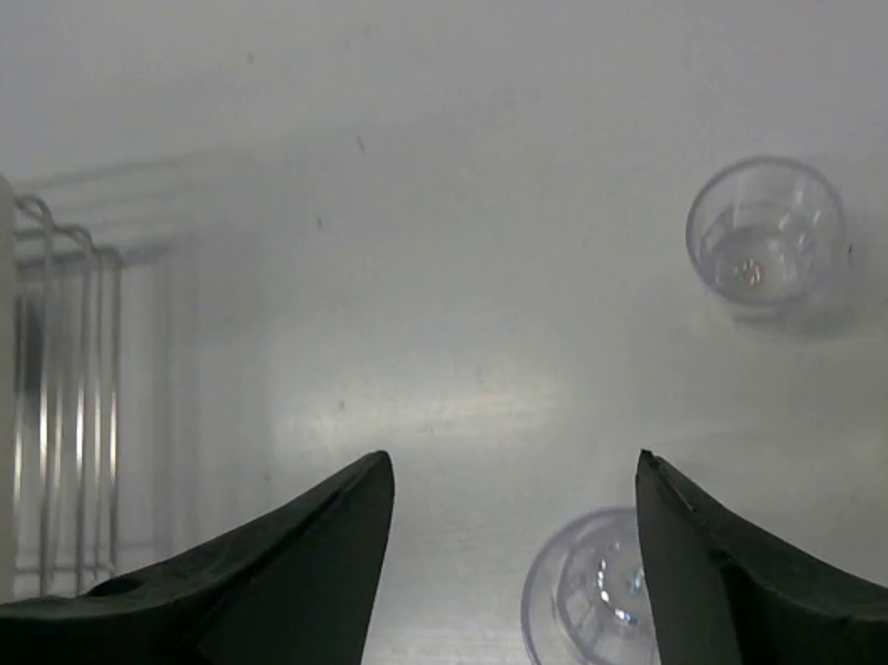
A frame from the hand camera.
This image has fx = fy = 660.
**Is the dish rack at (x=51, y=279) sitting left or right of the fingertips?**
Left

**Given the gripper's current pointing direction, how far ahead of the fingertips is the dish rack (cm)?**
About 25.4 cm

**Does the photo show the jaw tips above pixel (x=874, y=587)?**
Yes

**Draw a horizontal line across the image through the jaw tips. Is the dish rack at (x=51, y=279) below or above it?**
Above

